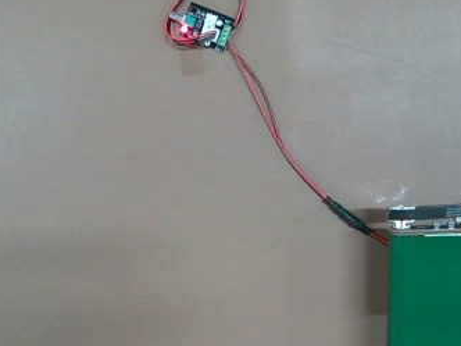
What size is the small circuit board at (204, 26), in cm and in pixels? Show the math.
Actual span ~ 5.2 cm
Edge pixels: (182, 18), (230, 36)
Span in pixels = sqrt((230 - 182)**2 + (36 - 18)**2) = 51 px
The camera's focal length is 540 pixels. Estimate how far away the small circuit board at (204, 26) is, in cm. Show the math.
Depth = focal length * actual span / span in pixels = 540 * 5.2 / 51 = 55.1 cm
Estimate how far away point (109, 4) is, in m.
0.552
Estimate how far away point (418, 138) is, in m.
0.560
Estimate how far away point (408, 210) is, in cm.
50.7
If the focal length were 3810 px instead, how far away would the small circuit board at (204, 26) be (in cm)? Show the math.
Depth = focal length * actual span / span in pixels = 3810 * 5.2 / 51 = 388.5 cm
